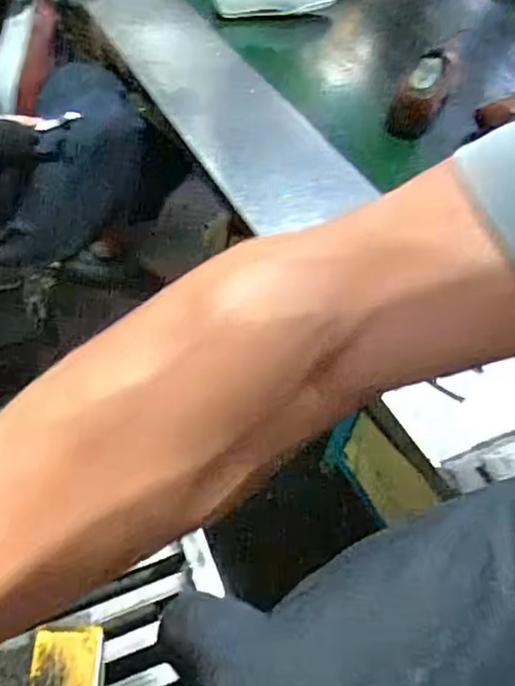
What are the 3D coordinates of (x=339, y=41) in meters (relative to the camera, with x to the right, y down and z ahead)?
(0.213, -0.789, 1.525)

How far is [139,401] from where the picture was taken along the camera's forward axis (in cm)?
20.2

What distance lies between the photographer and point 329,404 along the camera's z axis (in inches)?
9.13

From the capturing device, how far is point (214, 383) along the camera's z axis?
0.210 metres

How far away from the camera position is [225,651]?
554 millimetres

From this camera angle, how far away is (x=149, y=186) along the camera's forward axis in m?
1.274

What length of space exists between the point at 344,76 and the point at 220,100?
58.0cm

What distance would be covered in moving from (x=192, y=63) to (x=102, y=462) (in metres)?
1.204

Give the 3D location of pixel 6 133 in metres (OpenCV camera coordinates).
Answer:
(-0.442, -0.369, 0.978)

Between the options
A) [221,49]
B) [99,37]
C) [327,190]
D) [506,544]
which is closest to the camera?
[506,544]

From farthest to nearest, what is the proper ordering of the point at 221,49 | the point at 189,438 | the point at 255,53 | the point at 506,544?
the point at 255,53, the point at 221,49, the point at 506,544, the point at 189,438

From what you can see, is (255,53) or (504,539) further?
(255,53)

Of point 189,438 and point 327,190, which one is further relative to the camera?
point 327,190

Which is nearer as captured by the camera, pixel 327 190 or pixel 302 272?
pixel 302 272

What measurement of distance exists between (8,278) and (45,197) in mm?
186

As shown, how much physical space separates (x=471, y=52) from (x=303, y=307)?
1713 millimetres

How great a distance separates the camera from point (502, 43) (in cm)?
163.4

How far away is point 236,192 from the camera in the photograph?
0.963 metres

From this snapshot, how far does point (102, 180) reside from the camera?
3.797 ft

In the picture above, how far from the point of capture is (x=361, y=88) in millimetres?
1608

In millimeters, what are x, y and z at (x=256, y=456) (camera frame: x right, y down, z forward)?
(-1, 41, 231)

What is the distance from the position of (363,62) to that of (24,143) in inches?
38.96

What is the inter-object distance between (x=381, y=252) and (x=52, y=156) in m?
0.986
